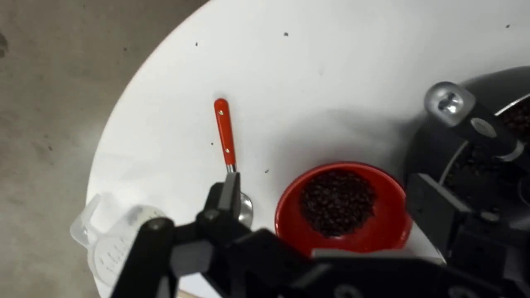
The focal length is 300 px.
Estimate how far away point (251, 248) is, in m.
0.090
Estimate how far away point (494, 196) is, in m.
0.380
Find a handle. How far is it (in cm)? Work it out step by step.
Pixel: (221, 104)
Edge pixels: (220, 98), (231, 166)
Size in the image = √((231 - 220)² + (166 - 98)²) = 69 px
True size ≈ 9.0 cm
Distance = focal length · true size / size in the image = 300 · 9.0 / 69 = 39.1 cm
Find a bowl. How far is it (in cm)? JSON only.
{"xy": [383, 233], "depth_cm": 37.4}
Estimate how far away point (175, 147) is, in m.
0.404
